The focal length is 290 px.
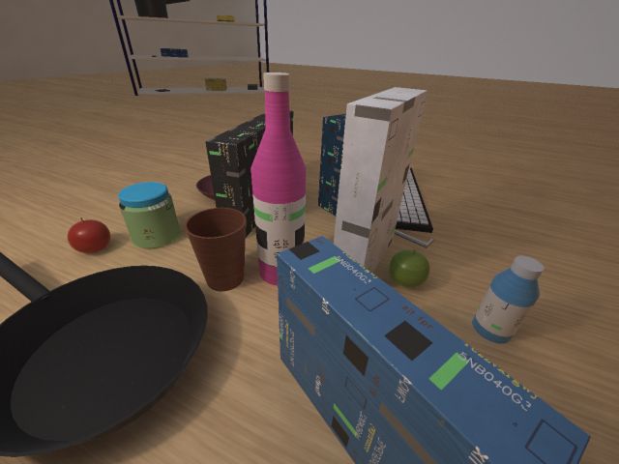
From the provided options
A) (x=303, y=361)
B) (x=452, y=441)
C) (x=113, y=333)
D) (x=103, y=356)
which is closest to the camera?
(x=452, y=441)

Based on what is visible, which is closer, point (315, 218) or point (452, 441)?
point (452, 441)

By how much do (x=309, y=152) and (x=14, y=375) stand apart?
906 mm

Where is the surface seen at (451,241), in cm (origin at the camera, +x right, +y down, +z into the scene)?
(29.1, 1.9, 59.7)

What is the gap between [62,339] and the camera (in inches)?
14.64

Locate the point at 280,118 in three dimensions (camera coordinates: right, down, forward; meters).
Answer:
(-0.035, -0.138, 0.352)

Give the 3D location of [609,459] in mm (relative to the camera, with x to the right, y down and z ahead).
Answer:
(296, 225, 286)

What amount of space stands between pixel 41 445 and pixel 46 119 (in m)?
1.556

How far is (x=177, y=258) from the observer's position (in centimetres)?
52.1

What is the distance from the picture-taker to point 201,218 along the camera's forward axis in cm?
44.7

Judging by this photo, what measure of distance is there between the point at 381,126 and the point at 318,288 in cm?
19.4

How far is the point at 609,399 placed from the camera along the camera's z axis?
336mm

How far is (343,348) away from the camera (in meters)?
0.224

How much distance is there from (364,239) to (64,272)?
0.492 m

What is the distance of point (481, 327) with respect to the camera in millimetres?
401

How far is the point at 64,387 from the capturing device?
0.323 m

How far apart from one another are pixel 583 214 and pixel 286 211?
30.55 inches

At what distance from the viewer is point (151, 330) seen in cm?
38.9

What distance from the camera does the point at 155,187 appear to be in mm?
530

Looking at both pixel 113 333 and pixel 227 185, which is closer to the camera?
pixel 113 333

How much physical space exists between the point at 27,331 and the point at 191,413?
238mm

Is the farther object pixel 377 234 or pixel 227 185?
pixel 227 185

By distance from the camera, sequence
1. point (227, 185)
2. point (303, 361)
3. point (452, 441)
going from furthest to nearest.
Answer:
point (227, 185), point (303, 361), point (452, 441)
